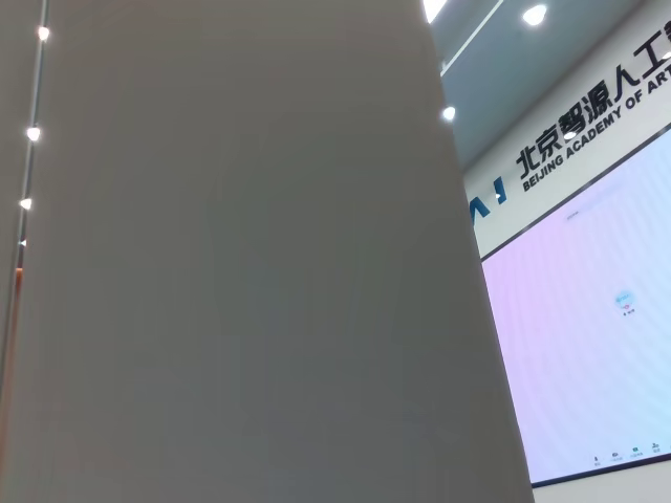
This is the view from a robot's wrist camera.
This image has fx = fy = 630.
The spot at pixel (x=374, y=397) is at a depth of twenty inches.
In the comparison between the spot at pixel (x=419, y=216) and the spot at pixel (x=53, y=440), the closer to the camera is the spot at pixel (x=53, y=440).
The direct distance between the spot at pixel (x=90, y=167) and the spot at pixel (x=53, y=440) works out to eight inches.
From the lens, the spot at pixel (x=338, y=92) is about twenty-four inches away.
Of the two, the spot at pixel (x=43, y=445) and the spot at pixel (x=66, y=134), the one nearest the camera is the spot at pixel (x=43, y=445).
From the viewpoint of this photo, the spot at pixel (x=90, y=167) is nineteen inches away.
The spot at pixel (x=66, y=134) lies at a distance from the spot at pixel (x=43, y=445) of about nine inches.
